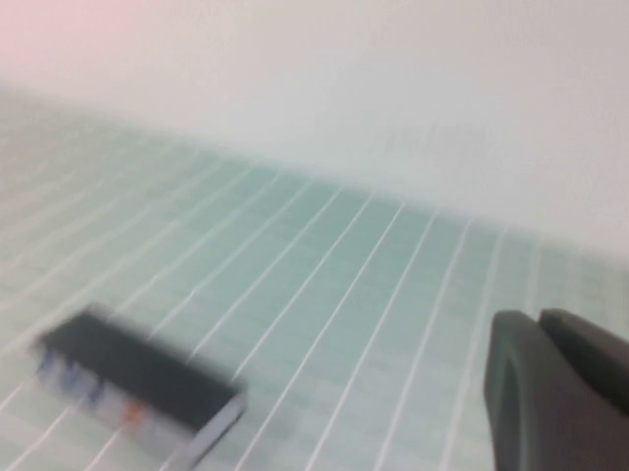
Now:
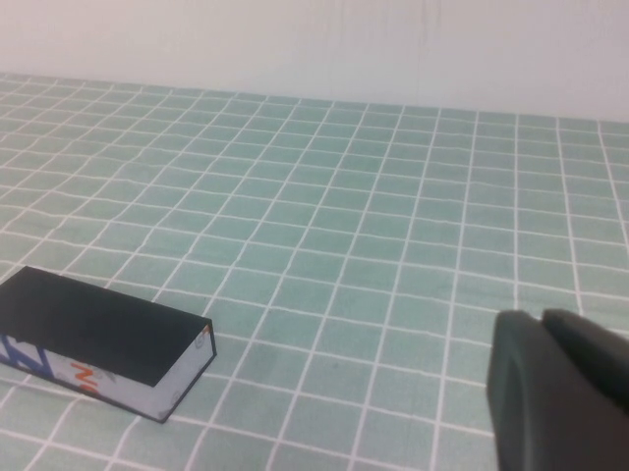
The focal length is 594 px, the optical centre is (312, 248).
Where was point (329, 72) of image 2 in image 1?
[372, 164]
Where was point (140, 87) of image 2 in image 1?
[198, 147]
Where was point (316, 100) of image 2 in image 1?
[356, 187]
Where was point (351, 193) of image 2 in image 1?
[377, 282]
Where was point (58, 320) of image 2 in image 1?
[115, 361]
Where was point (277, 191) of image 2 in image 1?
[311, 269]
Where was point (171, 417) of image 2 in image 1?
[199, 466]
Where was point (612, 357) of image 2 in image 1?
on the gripper
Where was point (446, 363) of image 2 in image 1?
[444, 459]
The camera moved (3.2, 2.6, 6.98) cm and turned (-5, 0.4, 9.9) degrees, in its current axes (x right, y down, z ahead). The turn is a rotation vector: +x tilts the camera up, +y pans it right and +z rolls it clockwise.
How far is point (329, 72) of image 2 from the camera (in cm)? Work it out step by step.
Match in image 1: (372, 164)
Lens distortion: small
Without the rotation = (372, 164) rotated by (5, -0.4, -9.9) degrees = (349, 102)
Disparity in y = 102 - 72 = 30 px
Pixels from centre = 102 - 248 = -146 px
Depth = (focal length * move down - pixels from centre * move ahead) / disparity = (594 * 2.6 - (-146) * 6.98) / 30 = (1544.4 - (-1019.08)) / 30 = 2563.48 / 30 = 85.4 cm
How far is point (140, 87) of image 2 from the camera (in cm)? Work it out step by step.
Match in image 1: (198, 147)
Lens distortion: small
Without the rotation = (198, 147) rotated by (5, -0.4, -9.9) degrees = (171, 115)
Disparity in x = 171 - 140 = 31 px
Pixels from centre = 171 - 312 = -141 px
Depth = (focal length * move right - pixels from centre * move ahead) / disparity = (594 * 3.2 - (-141) * 6.98) / 31 = (1900.8 - (-984.18)) / 31 = 2884.98 / 31 = 93.1 cm
